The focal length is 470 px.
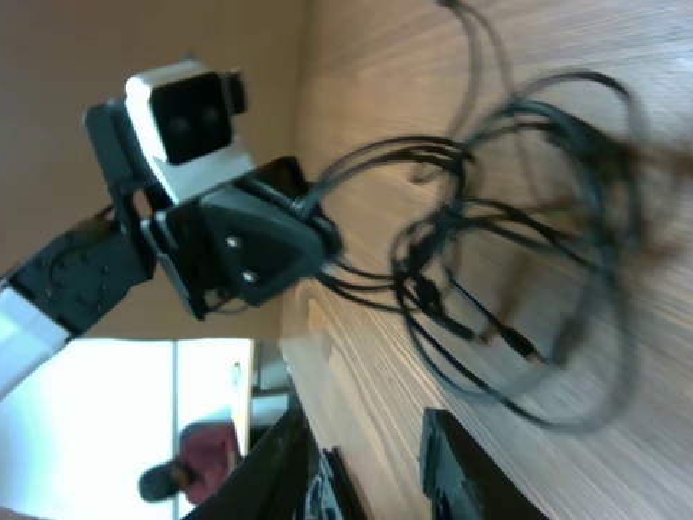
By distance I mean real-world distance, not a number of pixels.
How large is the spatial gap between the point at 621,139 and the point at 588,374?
4.47 inches

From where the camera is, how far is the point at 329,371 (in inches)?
24.97

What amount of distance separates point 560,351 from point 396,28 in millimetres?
341

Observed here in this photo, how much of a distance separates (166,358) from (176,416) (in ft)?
1.09

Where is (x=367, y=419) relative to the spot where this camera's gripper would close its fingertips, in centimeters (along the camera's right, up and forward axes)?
(1.8, -13.8, 41.0)

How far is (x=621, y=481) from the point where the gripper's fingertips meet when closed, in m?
0.18

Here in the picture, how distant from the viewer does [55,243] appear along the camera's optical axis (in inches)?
11.93

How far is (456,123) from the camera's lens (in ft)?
1.11

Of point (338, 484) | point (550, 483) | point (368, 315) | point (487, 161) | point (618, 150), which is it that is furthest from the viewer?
point (338, 484)

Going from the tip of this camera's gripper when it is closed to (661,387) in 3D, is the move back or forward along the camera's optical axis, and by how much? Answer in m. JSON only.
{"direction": "forward", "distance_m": 0.093}

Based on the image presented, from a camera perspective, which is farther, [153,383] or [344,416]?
[153,383]

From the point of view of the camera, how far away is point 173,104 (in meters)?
0.24

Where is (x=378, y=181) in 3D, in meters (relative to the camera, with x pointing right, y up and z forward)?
(0.034, 0.081, 0.480)

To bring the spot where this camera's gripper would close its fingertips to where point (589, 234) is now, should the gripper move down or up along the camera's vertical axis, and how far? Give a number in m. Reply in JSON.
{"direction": "up", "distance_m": 0.047}

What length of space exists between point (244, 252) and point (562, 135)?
7.04 inches

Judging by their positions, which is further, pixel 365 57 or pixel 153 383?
pixel 153 383

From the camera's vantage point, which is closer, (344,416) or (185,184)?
(185,184)

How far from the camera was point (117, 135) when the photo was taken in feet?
1.01

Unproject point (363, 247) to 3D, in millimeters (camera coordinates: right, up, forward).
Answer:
(19, 14, 519)

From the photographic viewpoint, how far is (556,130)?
24.5 cm

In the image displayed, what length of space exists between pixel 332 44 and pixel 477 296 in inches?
18.17

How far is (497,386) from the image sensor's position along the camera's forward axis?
292 mm

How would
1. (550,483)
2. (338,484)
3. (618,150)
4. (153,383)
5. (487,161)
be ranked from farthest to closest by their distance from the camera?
(153,383) → (338,484) → (487,161) → (550,483) → (618,150)

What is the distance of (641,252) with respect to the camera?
0.648 feet

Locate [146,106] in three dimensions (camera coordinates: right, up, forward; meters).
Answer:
(-0.097, 0.075, 0.231)

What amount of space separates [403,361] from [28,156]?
0.69 meters

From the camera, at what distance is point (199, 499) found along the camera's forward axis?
8.356ft
